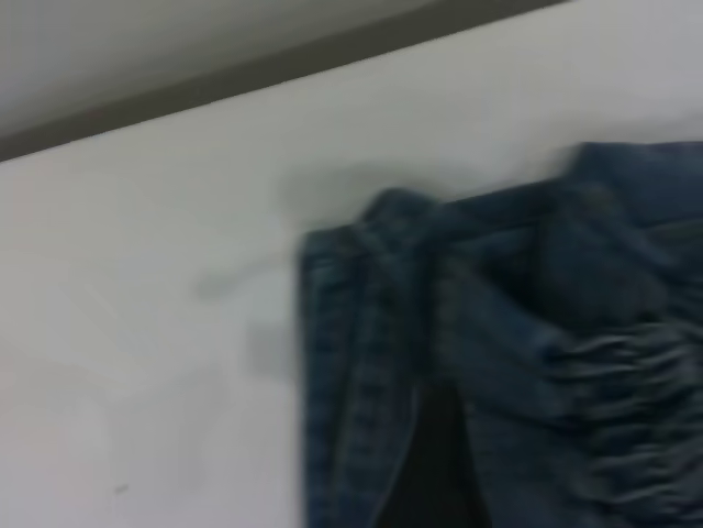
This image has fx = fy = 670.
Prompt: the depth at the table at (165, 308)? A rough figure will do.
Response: About 305 mm.

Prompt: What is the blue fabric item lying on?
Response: The blue fabric item is lying on a white, flat surface.

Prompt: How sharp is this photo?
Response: Blurry and soft, with little fine detail.

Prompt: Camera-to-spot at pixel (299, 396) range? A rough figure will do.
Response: Depth: 303 mm.

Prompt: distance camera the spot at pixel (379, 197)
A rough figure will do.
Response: It's roughly 310 mm from the lens.

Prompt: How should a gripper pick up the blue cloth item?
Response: Pinch a raised fold of the fabric firmly and lift it slowly, since the cloth is soft and will change shape.

